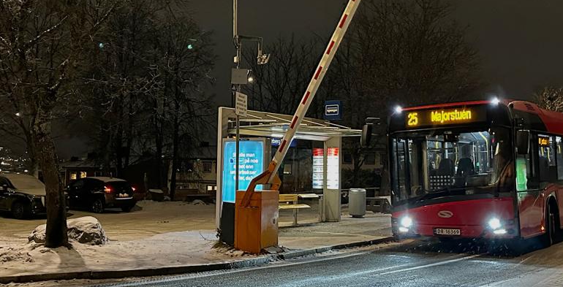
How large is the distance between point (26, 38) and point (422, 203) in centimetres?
908

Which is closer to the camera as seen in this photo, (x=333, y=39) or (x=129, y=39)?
(x=333, y=39)

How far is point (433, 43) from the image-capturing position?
104ft

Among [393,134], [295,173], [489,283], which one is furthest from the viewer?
[295,173]

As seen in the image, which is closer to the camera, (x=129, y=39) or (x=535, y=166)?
(x=535, y=166)

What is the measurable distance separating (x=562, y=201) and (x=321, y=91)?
3381cm

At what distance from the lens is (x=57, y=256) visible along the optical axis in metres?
10.8

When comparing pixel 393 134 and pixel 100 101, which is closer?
pixel 393 134

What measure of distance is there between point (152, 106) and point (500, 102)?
1054 inches

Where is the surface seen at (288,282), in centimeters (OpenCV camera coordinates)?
(11, 217, 912)

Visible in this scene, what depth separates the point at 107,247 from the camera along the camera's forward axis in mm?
12152

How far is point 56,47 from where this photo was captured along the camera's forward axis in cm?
1602

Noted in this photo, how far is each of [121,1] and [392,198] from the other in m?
7.13

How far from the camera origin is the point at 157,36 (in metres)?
35.2

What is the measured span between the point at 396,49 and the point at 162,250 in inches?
905

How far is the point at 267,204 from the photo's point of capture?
38.8ft

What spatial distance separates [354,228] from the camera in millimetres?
17387

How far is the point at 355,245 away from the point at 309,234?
2.21 metres

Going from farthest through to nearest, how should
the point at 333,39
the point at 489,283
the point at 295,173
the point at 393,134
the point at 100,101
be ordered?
the point at 295,173 > the point at 100,101 > the point at 393,134 > the point at 333,39 > the point at 489,283

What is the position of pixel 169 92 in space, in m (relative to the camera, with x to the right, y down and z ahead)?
(-6.92, -3.18, 36.21)

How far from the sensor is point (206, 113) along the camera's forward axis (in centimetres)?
3783

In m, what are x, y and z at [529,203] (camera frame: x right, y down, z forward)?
(5.25, 1.27, 12.17)

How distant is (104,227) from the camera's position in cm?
1826
